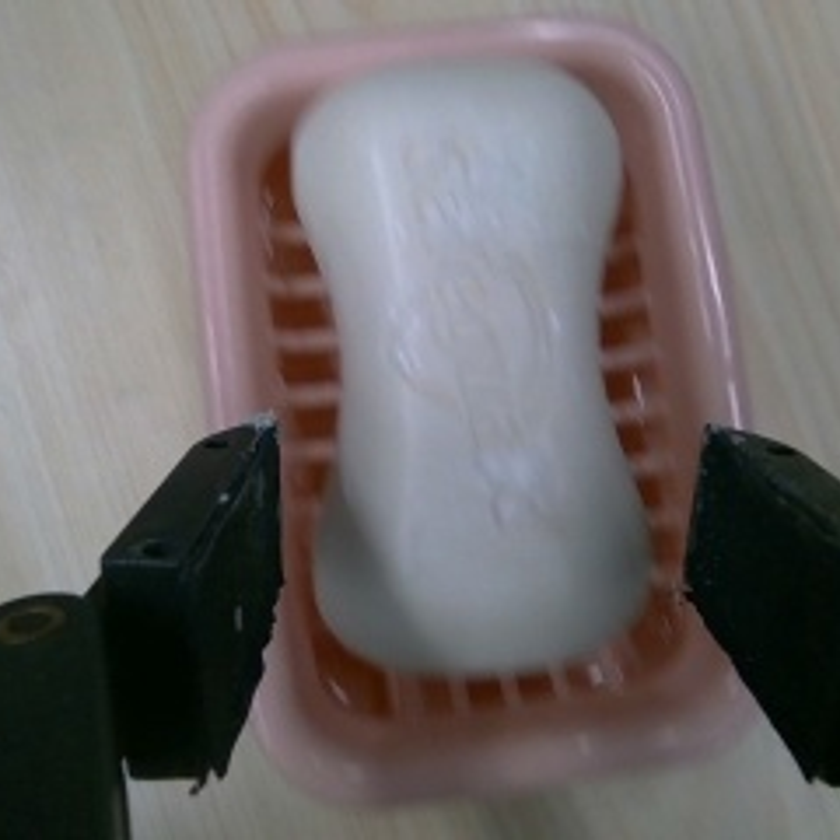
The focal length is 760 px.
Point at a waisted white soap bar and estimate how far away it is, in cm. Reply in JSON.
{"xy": [481, 547], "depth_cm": 10.8}
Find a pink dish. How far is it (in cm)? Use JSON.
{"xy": [379, 736], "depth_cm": 12.2}
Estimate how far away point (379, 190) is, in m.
0.110
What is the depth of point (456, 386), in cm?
10.9
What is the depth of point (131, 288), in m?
0.151
